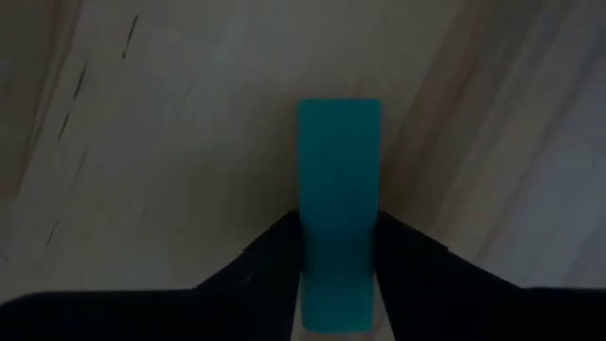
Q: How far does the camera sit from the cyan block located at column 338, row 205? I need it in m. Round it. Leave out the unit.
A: 0.09
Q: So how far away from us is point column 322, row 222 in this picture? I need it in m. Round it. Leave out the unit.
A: 0.10
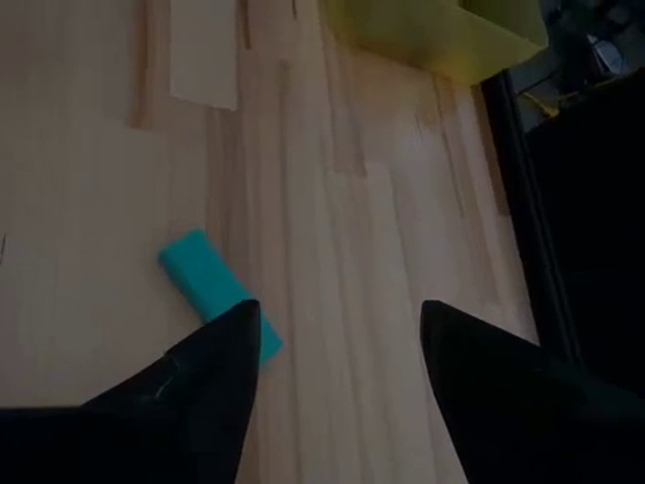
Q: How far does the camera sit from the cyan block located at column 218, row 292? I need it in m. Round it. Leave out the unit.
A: 0.22
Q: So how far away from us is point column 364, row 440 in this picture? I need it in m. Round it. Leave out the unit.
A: 0.25
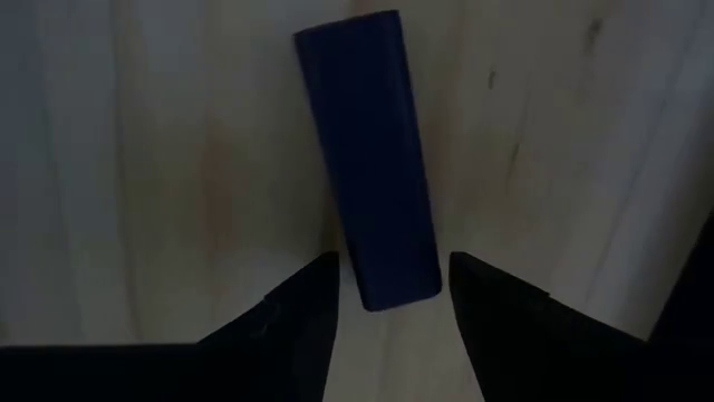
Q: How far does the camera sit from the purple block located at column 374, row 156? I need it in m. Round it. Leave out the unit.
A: 0.09
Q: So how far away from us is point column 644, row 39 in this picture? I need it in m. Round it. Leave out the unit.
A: 0.10
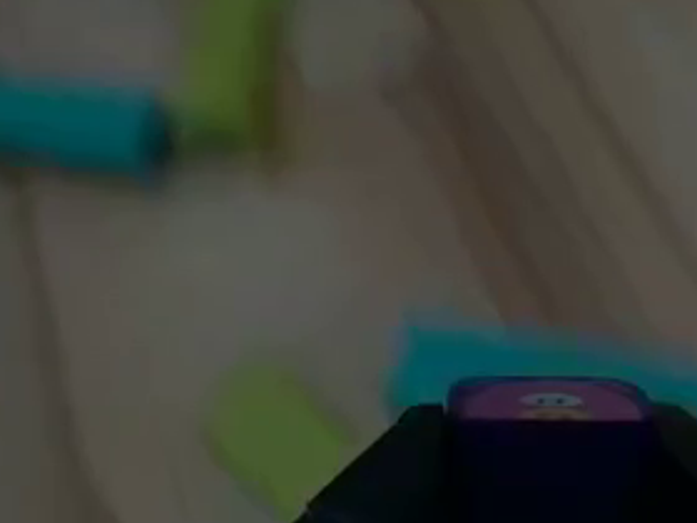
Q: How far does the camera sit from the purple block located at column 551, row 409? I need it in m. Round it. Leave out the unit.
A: 0.09
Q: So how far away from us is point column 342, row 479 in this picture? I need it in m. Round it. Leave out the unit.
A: 0.08
